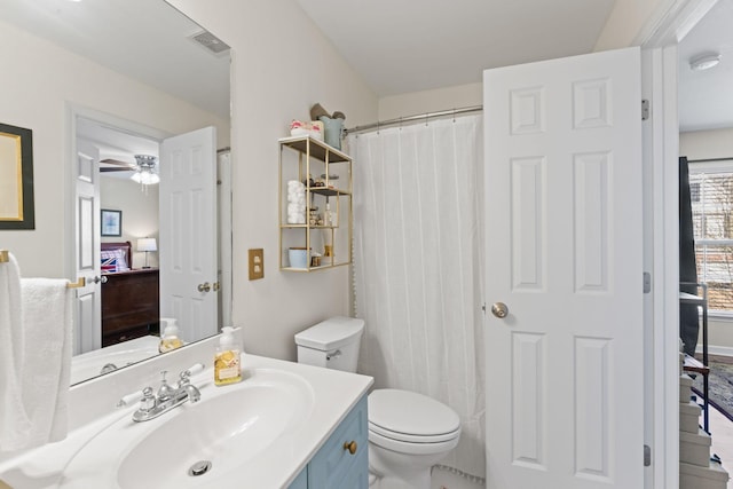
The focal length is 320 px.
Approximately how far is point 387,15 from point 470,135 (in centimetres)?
76

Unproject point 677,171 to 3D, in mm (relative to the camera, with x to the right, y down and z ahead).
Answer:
(1307, -308, 1365)

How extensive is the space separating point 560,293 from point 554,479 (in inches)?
33.6

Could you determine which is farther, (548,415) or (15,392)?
(548,415)

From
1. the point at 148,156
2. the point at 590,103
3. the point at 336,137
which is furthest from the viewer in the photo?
the point at 336,137

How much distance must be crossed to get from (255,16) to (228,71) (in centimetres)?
34

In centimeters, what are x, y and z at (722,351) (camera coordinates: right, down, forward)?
(373, 112, 341)

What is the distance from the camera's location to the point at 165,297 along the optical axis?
1.01 metres

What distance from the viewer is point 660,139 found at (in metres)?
1.37

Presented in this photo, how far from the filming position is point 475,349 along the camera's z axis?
1.73m

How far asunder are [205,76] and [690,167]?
4.56 meters

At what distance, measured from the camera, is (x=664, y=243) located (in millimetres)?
1375

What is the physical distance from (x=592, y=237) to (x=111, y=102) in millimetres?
1768

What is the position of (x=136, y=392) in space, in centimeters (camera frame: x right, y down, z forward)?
(-62, 40, 88)

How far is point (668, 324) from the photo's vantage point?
1.38 m

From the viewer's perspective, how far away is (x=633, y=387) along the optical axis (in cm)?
138

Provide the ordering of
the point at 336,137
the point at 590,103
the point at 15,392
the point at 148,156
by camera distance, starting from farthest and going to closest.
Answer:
1. the point at 336,137
2. the point at 590,103
3. the point at 148,156
4. the point at 15,392

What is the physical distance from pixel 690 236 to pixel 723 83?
1.48m

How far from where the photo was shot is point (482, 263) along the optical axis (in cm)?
171

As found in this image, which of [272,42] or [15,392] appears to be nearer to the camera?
[15,392]

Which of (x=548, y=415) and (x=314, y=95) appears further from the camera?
(x=314, y=95)

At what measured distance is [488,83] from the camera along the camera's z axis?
1.52 m

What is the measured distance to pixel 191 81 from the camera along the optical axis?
1.10m
